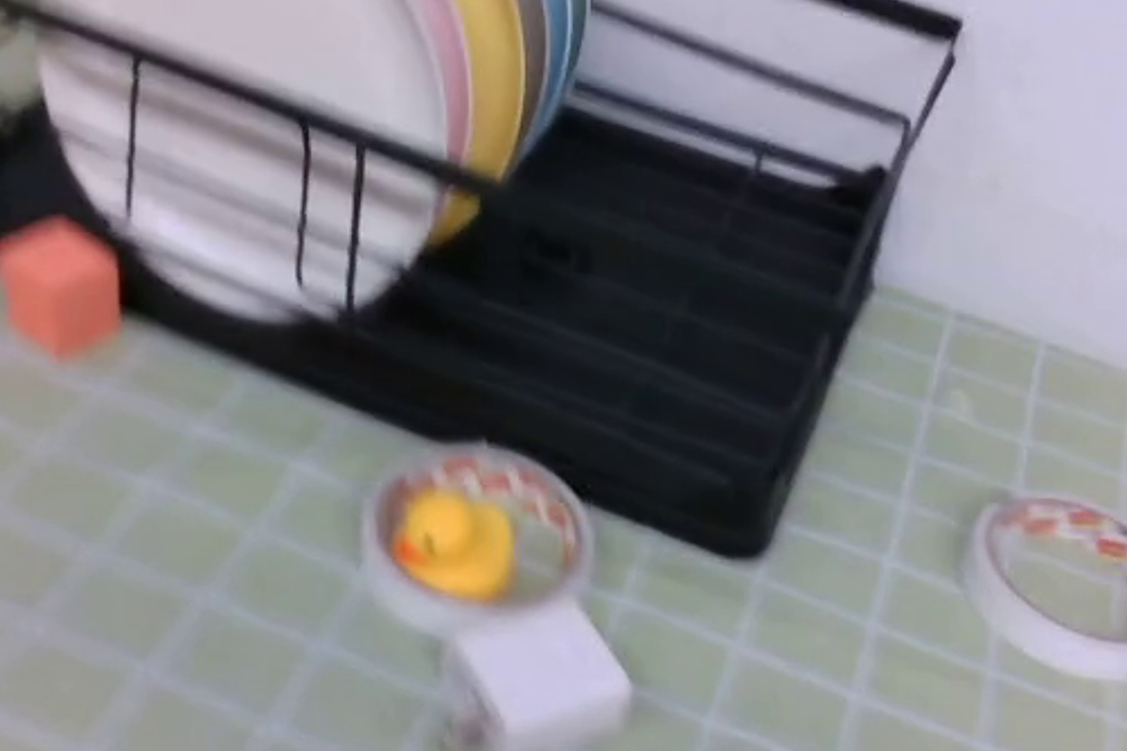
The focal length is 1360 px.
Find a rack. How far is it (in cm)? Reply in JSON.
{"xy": [634, 325], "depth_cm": 64.2}
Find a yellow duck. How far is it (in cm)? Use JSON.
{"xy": [454, 546], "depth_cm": 50.9}
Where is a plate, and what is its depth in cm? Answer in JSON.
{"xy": [318, 23], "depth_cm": 55.9}
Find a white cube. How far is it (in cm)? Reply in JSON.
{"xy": [539, 682], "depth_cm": 47.6}
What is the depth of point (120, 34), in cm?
54.9
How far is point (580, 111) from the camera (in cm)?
77.2
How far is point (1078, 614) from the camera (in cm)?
58.5
